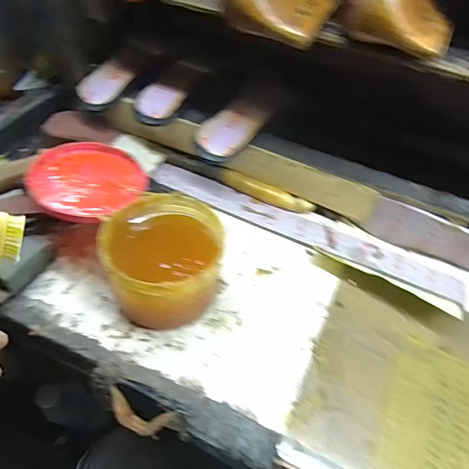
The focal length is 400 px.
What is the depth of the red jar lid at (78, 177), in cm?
43.7
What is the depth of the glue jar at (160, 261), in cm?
42.1
